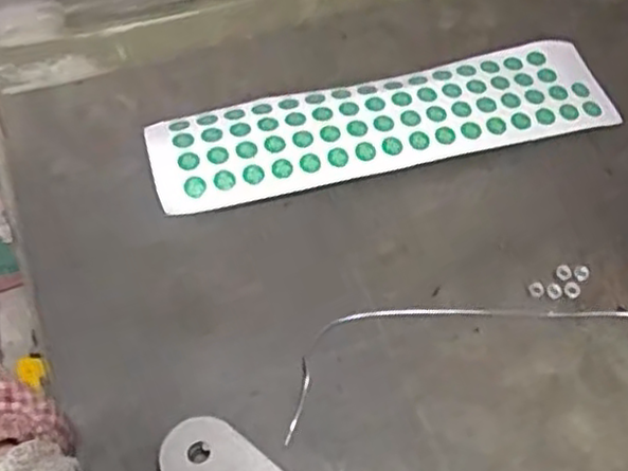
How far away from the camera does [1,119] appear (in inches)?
14.50

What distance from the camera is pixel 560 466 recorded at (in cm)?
28.0

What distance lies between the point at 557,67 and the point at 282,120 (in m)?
0.14

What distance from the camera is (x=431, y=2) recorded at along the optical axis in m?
0.41

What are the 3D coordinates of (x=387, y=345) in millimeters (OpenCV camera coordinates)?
(30, 46, 306)

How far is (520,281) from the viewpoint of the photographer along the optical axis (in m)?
0.32

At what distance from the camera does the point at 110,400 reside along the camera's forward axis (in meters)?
0.30

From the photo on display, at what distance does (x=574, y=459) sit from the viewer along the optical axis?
0.923 ft

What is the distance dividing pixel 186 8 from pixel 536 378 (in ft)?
0.85

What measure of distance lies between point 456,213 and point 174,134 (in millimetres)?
134

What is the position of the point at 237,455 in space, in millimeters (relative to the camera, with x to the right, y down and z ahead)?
(-28, 81, 271)

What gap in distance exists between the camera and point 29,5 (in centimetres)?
40.7

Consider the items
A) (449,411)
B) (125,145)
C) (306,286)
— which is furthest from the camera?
(125,145)

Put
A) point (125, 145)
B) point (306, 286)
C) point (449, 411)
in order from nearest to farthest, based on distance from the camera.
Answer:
point (449, 411), point (306, 286), point (125, 145)

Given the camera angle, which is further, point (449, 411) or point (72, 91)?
point (72, 91)

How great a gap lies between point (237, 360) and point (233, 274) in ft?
0.14

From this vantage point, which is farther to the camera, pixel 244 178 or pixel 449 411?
pixel 244 178

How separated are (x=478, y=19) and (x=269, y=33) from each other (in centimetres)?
11.1

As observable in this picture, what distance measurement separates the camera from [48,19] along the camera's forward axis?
15.63 inches

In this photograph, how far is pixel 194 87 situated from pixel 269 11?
0.07 meters

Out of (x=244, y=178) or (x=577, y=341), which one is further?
(x=244, y=178)

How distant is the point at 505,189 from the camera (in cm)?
34.4

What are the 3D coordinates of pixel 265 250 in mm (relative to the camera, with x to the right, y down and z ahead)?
(-21, 7, 335)
